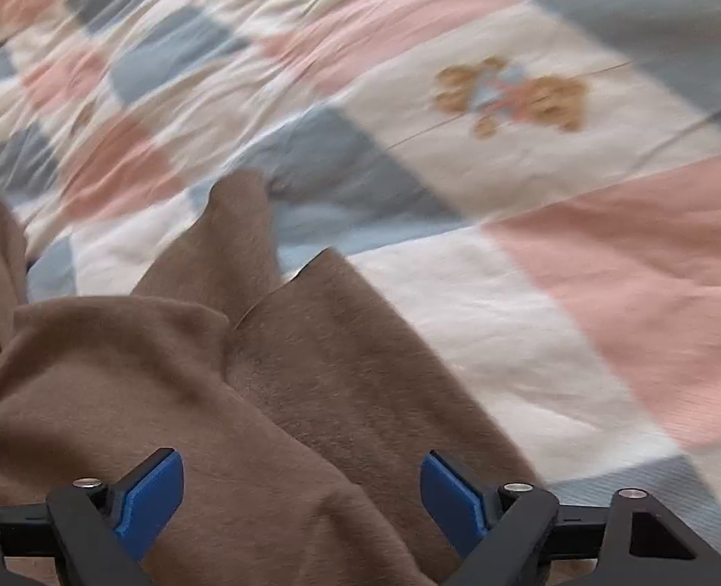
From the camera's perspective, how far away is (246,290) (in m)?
0.28

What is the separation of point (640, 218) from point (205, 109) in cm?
33.6

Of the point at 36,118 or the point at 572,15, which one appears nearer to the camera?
the point at 572,15

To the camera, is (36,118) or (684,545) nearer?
(684,545)

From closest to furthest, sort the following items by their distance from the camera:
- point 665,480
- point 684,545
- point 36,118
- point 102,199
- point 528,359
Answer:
point 684,545
point 665,480
point 528,359
point 102,199
point 36,118

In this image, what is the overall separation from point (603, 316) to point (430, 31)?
0.20 metres

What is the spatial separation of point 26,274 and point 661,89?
53.9 cm

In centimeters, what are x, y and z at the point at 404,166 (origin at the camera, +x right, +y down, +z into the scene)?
(2.4, -6.6, 26.9)

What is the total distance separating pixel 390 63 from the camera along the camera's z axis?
29.9 cm

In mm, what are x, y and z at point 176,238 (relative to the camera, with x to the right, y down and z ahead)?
(-129, -40, 352)

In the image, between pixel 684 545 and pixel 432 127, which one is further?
pixel 432 127

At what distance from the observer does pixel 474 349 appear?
0.21 meters

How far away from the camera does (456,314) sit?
226 millimetres

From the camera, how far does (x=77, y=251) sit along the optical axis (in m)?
0.42

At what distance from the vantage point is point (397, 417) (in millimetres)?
216

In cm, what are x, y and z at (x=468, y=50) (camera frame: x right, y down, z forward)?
(6.4, -13.8, 27.0)

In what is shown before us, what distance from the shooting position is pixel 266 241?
29.7 cm

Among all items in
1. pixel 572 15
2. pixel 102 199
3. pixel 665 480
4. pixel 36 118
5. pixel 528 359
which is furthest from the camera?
pixel 36 118

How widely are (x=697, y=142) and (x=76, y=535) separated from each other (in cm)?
26.0

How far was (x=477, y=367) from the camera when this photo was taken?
8.26 inches

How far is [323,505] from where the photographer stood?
0.19m

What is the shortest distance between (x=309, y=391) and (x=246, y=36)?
1.101 feet

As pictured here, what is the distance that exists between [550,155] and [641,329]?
9.1cm
